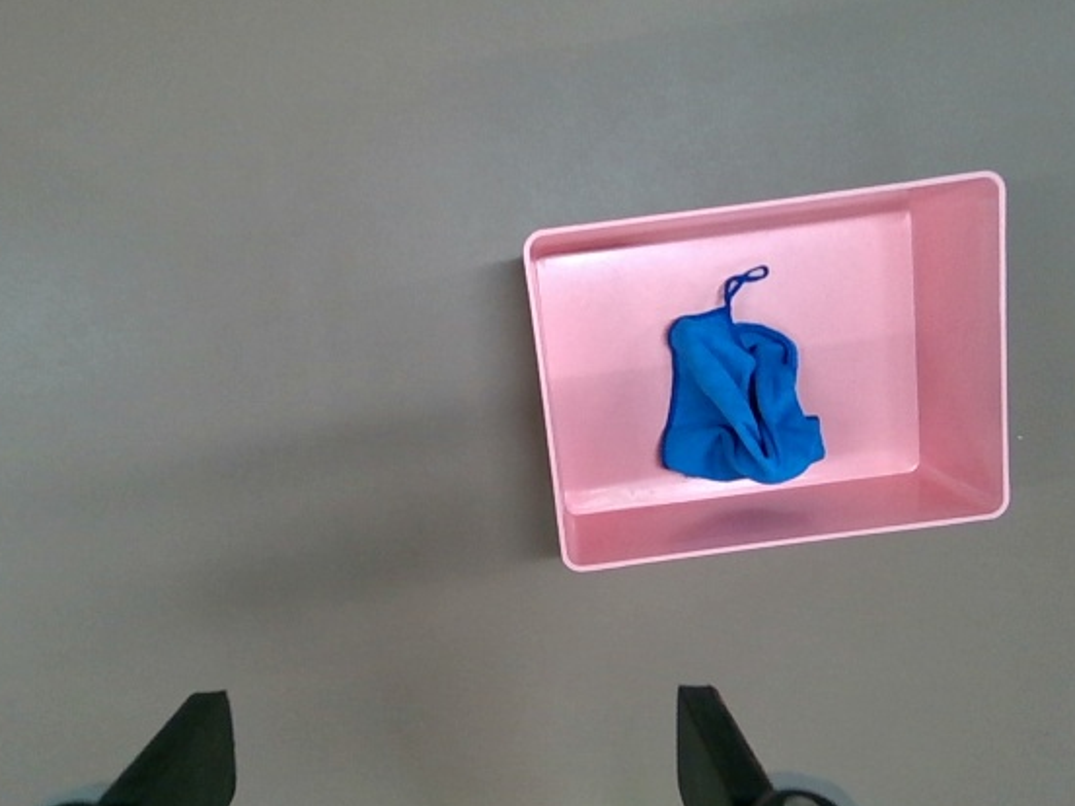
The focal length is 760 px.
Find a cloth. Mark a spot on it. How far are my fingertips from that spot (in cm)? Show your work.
Where the fingertips would meet: at (455, 701), depth ~ 16.4 cm
Cloth: at (741, 425), depth ~ 54.4 cm
Ahead = object depth - fingertip depth = 54.4 - 16.4 = 38.0 cm
Right of the fingertips ~ 18.1 cm
Down from the fingertips ~ -6.1 cm
Distance = sqrt(ahead**2 + right**2 + down**2) = sqrt(38.0**2 + 18.1**2 + (-6.1)**2) = 42.5 cm
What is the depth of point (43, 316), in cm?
60.9
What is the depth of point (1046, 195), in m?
0.585
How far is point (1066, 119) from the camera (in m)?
0.575
